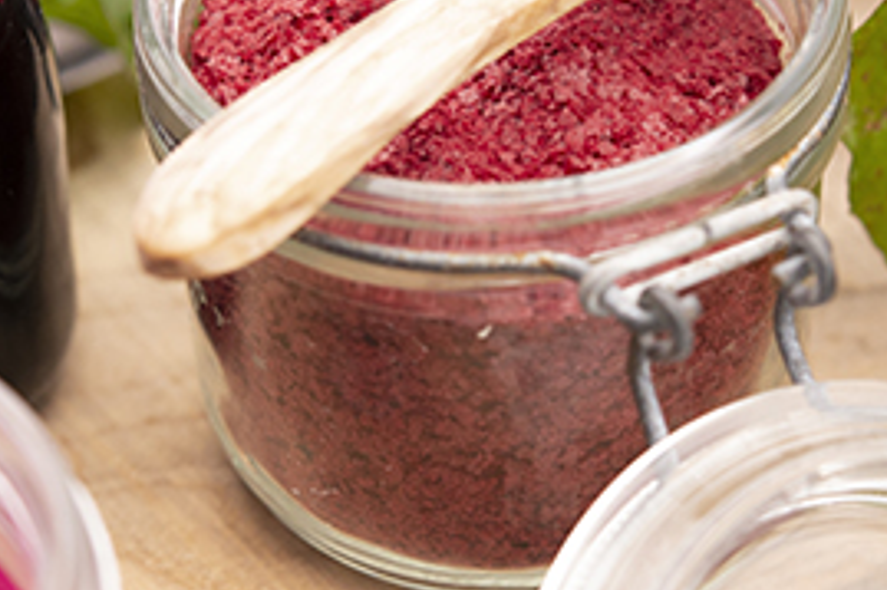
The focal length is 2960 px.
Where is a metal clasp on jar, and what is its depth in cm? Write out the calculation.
Location: (674, 278)
Opposite edges: (298, 238), (832, 271)
Size in the image = √((832 − 298)² + (271 − 238)²) = 535 px
Real size ≈ 5.6 cm
Depth = focal length × real size ÷ size in the image = 2960 × 5.6 ÷ 535 = 31.0 cm
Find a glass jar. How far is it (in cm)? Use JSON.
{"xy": [466, 351], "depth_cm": 32.4}
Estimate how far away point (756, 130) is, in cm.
31.6
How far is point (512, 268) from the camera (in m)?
0.314
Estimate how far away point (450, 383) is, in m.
0.327
